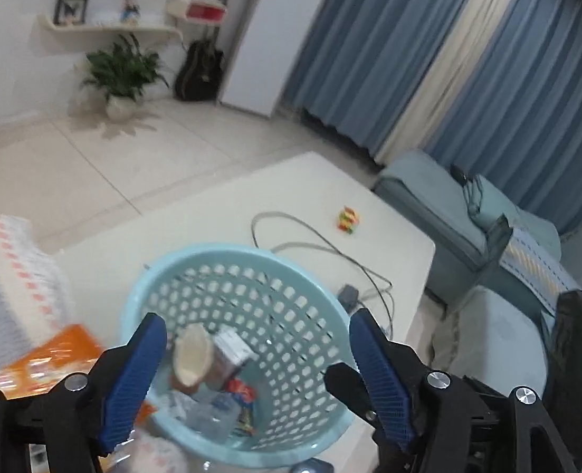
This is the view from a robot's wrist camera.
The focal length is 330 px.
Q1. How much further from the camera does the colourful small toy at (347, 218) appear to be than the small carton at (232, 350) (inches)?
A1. The colourful small toy at (347, 218) is farther by 23.2 inches.

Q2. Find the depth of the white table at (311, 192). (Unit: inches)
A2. Roughly 45.1 inches from the viewpoint.

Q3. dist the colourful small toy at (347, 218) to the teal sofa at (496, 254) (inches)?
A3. Best guess: 34.6 inches.

